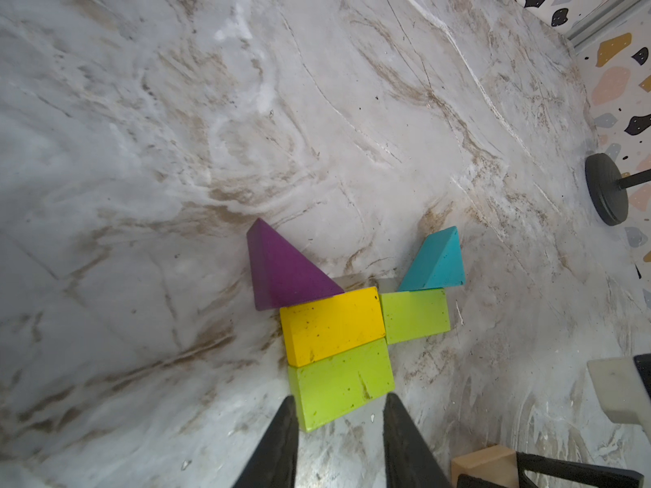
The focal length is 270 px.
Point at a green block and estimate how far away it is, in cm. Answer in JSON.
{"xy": [342, 376], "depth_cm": 15.1}
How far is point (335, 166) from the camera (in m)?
0.194
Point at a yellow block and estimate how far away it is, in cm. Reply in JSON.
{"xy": [332, 325], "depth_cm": 15.4}
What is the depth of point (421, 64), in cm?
26.9
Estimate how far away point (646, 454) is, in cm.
36.3
